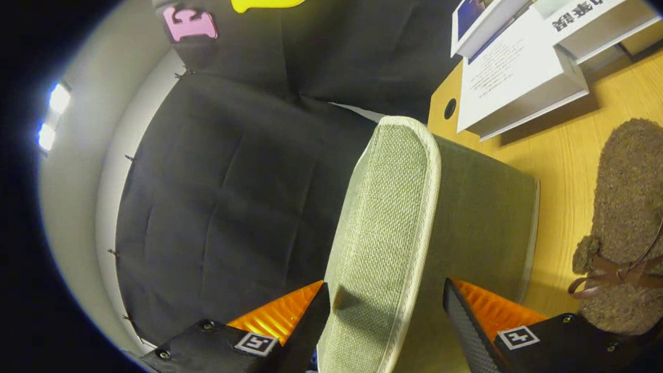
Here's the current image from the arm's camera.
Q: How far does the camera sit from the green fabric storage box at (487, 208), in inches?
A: 6.3 in
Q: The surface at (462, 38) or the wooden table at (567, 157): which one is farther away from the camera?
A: the surface at (462, 38)
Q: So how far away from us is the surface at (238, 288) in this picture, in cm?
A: 87.0 cm
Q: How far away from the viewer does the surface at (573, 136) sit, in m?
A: 0.127 m
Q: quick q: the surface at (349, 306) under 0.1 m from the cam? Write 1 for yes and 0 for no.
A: 0
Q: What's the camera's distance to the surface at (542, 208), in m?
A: 0.158 m
